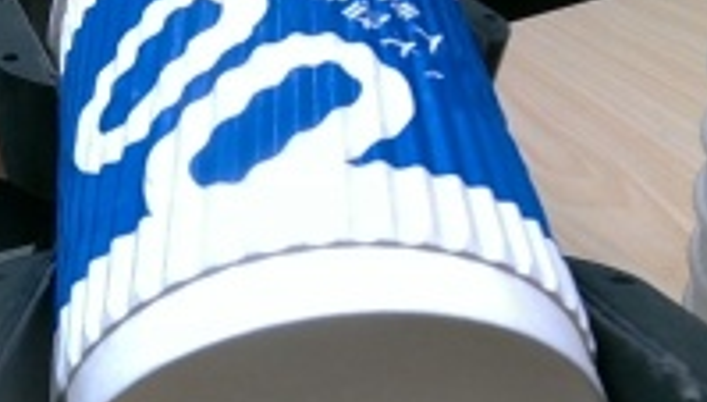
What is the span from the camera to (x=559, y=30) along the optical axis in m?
0.52

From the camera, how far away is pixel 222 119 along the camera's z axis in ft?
0.22

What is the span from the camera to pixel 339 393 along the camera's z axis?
6.2cm

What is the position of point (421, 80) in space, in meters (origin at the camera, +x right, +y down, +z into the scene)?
(0.006, -0.011, 0.074)

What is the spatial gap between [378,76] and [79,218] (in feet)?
0.10

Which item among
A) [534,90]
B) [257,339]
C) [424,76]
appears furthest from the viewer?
[534,90]

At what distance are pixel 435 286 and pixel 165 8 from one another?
4.3 centimetres

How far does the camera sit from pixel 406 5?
0.272 feet

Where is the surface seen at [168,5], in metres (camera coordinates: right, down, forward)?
(-0.020, -0.020, 0.081)

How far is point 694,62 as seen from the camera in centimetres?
45.1

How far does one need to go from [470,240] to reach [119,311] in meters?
0.03

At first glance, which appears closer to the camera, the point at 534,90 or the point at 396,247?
the point at 396,247

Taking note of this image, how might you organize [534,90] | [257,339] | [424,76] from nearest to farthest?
[257,339], [424,76], [534,90]

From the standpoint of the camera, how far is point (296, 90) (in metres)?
0.07

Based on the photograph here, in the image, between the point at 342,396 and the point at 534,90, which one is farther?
the point at 534,90

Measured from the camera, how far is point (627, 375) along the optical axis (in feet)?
0.25

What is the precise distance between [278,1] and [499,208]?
0.100ft

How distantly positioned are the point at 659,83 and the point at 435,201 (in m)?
0.41

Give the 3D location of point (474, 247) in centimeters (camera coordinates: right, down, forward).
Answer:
(0.9, 0.4, 6.1)

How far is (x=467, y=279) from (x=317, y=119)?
0.061 ft

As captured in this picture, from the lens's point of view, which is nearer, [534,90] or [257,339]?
[257,339]

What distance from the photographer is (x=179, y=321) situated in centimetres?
5.6

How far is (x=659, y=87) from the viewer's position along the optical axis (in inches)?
16.95
